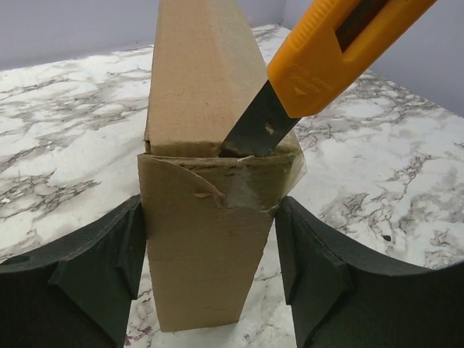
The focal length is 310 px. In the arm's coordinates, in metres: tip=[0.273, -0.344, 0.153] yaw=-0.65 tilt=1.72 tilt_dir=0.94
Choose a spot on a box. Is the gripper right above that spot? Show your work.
Box: at (208, 204)
Where the gripper would land: (211, 203)
Offset right in the image ≈ -0.002 m
Offset up in the image ≈ -0.014 m
Image right, in the arm's axes = (cos(yaw), sin(yaw)) = (cos(-0.65), sin(-0.65)) = (0.796, -0.605)
Image up, in the arm's axes = (-sin(yaw), cos(yaw)) = (0.605, 0.796)
Move = offset right * image right + offset up * image up = -0.002 * (0.796, -0.605) + (-0.014) * (0.605, 0.796) = (-0.010, -0.010) m
Target = tip + move = (0.273, -0.344) + (-0.010, -0.010) = (0.263, -0.354) m
Distance to move = sqrt((-0.010)^2 + (-0.010)^2) = 0.014 m
Lined up (within 0.02 m)? 0.014 < 0.02, so yes
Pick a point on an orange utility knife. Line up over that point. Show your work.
Orange utility knife: at (358, 14)
Where the gripper would land: (211, 203)
Offset right in the image ≈ 0.029 m
Offset up in the image ≈ -0.026 m (measured in the arm's xy plane; from this camera angle, the point appears above the landing spot)
Image right, in the arm's axes = (cos(yaw), sin(yaw)) = (cos(-0.65), sin(-0.65)) = (0.796, -0.605)
Image up, in the arm's axes = (-sin(yaw), cos(yaw)) = (0.605, 0.796)
Move = offset right * image right + offset up * image up = 0.029 * (0.796, -0.605) + (-0.026) * (0.605, 0.796) = (0.007, -0.038) m
Target = tip + move = (0.273, -0.344) + (0.007, -0.038) = (0.280, -0.382) m
Distance to move = sqrt(0.007^2 + (-0.038)^2) = 0.039 m
Already lined up (within 0.02 m)? 0.039 >= 0.02, so no
